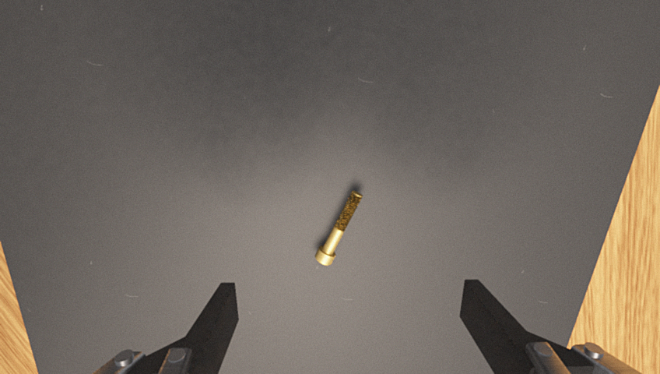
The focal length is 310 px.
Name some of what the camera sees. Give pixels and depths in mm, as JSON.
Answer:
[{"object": "bolt", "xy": [338, 230], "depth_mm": 196}]

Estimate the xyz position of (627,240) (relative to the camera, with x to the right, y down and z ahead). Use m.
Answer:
(0.216, 0.039, 0.222)

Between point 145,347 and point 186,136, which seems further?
point 145,347

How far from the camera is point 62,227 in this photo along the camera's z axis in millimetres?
196

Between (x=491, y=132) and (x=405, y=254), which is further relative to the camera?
(x=405, y=254)

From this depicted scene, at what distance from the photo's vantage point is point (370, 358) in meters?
0.242

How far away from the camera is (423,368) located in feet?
0.813

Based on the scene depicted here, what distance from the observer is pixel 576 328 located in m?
0.244

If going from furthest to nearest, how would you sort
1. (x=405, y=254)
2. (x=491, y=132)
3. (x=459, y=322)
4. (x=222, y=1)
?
1. (x=459, y=322)
2. (x=405, y=254)
3. (x=491, y=132)
4. (x=222, y=1)

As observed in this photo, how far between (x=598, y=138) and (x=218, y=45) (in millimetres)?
242

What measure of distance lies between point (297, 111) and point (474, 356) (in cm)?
23.5

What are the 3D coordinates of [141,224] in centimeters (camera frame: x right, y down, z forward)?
(-12.2, 2.4, 19.9)

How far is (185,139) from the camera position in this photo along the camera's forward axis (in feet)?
0.604

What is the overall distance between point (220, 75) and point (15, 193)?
148 millimetres

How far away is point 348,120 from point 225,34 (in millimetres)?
83

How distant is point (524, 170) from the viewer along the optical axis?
20.2 cm

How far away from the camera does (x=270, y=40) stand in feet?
0.560

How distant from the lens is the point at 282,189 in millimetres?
197
